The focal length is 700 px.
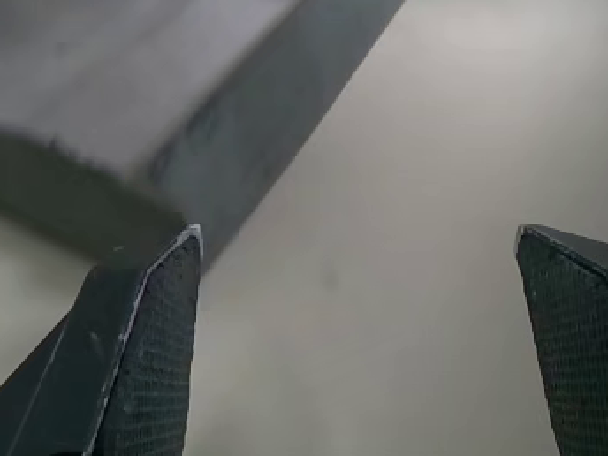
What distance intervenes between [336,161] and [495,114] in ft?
0.20

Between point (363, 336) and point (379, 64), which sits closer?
point (363, 336)

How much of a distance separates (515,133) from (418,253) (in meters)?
0.07

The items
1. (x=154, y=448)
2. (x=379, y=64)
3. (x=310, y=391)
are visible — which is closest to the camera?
(x=154, y=448)

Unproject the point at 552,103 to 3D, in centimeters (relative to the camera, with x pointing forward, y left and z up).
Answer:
(23.1, -8.3, 4.2)

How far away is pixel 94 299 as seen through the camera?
0.245 ft

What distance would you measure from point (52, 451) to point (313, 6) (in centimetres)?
15.3

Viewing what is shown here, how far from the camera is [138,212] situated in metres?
0.14

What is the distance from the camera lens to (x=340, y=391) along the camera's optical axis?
148 millimetres

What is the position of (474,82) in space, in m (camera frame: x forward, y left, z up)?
(0.232, -0.057, 0.049)

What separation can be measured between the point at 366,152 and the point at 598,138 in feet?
0.26

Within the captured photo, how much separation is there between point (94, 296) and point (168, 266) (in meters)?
0.01

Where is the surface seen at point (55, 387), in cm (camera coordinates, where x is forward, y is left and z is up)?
(6.5, 2.3, -1.5)

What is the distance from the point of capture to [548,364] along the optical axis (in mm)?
95

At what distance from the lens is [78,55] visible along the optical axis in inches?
8.27

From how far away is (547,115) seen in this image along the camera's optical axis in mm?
226

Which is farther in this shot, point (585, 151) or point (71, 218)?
point (585, 151)

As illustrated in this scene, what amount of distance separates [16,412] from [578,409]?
62 mm

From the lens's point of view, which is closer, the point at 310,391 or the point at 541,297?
the point at 541,297

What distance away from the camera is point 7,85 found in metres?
0.20

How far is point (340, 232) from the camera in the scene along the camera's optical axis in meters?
0.18

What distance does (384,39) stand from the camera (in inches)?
9.47

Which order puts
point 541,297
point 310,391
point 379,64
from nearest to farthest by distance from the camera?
point 541,297, point 310,391, point 379,64
